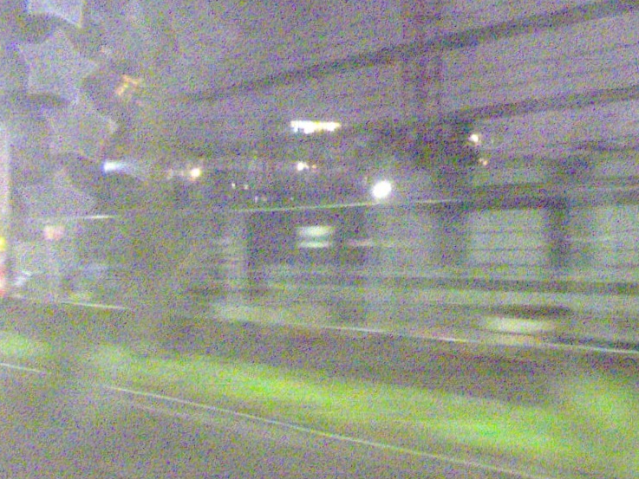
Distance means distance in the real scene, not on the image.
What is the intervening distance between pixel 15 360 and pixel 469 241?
43.9 ft

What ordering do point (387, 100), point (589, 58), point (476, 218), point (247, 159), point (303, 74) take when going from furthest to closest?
point (247, 159) > point (303, 74) > point (387, 100) > point (476, 218) > point (589, 58)

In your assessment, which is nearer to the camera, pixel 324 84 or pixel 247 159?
pixel 324 84

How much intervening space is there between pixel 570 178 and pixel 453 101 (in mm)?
3664

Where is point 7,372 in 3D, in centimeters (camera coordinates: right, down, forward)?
(-379, 160, 1156)

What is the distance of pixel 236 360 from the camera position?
1158 cm

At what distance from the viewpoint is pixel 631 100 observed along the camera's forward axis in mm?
18599

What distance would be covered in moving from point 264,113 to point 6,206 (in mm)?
31827

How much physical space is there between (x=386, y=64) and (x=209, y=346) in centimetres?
1340

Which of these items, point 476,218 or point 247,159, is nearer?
point 476,218

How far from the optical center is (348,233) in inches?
1076

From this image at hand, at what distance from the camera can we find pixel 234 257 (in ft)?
48.8

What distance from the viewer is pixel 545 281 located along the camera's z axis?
20064 mm

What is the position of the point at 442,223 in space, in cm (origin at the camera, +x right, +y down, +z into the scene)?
(354, -42, 2432)

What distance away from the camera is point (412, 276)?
81.7 feet

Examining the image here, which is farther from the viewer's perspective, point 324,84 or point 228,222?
point 324,84

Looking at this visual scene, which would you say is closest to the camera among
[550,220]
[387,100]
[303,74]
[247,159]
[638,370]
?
[638,370]

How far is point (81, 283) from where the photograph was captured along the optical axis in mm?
40715

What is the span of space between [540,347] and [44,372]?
6.28 m

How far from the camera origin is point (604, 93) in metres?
18.7

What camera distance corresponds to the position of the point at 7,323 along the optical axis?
19080mm

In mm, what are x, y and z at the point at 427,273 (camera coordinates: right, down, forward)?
(3111, 941, 24482)

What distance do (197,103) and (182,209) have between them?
483 centimetres
